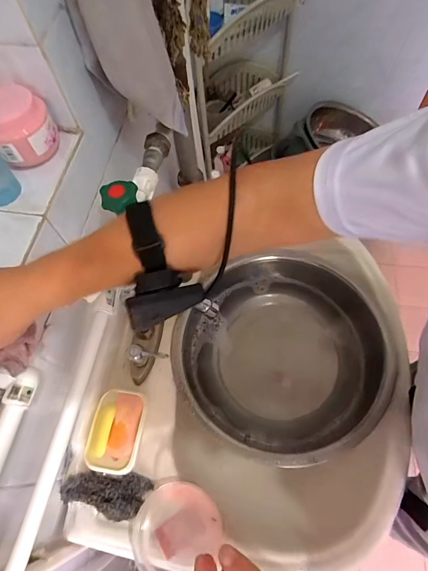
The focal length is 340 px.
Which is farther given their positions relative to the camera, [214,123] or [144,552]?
[214,123]

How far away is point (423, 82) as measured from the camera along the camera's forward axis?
1.452 m

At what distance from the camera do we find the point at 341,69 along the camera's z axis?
1.359m

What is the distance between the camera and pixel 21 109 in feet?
1.321

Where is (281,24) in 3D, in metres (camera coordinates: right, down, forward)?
(0.212, -0.822, 1.072)

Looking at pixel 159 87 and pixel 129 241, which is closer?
pixel 129 241

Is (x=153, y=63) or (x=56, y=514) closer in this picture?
(x=153, y=63)

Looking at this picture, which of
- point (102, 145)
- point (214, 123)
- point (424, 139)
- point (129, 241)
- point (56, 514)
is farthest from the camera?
point (214, 123)

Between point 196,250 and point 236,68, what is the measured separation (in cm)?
127.5

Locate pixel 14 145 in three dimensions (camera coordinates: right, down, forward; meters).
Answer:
(-0.242, -0.169, 0.412)

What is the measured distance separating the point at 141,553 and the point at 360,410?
411 mm

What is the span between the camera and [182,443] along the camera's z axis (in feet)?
2.096

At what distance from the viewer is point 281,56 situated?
130.2 cm

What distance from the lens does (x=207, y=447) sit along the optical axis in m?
0.643

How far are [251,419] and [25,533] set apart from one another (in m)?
0.369

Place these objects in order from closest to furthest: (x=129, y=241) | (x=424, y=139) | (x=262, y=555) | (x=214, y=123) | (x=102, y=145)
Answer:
(x=424, y=139) < (x=129, y=241) < (x=262, y=555) < (x=102, y=145) < (x=214, y=123)

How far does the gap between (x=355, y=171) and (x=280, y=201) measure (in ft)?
0.215

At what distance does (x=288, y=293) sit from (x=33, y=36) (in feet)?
1.916

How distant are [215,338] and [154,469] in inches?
10.11

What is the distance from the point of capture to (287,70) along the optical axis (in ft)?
4.540

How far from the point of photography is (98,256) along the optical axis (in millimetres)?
284

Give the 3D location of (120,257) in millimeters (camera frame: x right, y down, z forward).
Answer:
(-80, -24, 290)

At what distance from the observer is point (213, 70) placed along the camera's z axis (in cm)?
127.1
